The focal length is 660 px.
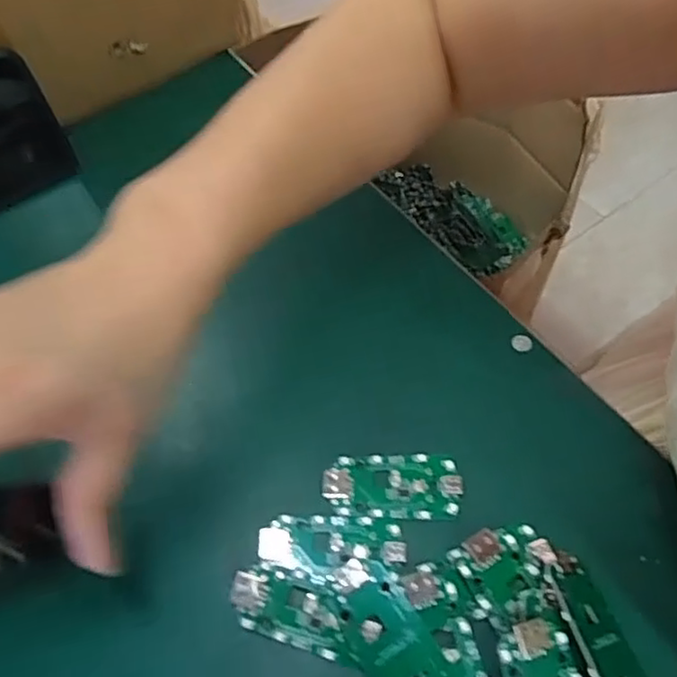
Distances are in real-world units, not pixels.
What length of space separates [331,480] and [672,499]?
0.162 m

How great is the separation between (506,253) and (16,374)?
0.843m

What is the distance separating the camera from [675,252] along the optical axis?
1.289 meters

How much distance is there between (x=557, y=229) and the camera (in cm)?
63.1

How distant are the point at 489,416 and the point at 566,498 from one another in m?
0.055

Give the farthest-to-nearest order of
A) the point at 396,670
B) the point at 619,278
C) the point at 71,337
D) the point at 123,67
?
the point at 619,278, the point at 123,67, the point at 396,670, the point at 71,337

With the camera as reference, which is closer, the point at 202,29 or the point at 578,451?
the point at 578,451

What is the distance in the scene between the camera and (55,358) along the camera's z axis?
0.210m

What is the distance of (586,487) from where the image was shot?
31.2 cm

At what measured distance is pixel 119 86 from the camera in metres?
0.449

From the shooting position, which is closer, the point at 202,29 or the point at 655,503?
the point at 655,503

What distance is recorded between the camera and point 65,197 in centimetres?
43.6

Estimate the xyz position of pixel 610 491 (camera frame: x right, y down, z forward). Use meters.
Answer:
(0.129, 0.073, 0.312)

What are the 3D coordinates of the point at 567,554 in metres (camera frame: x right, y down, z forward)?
(0.102, 0.096, 0.292)

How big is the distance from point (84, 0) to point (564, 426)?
371mm

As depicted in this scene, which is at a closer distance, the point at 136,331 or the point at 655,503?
the point at 136,331

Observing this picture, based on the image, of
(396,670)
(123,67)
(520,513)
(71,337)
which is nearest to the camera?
(71,337)

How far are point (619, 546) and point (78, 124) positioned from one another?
0.418 m

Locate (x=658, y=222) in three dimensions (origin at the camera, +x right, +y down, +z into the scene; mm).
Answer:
(644, -234, 1321)

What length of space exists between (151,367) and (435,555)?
15.6 centimetres

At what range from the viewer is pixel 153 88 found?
1.538 feet

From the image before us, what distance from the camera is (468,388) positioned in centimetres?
35.0

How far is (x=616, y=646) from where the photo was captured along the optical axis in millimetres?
268
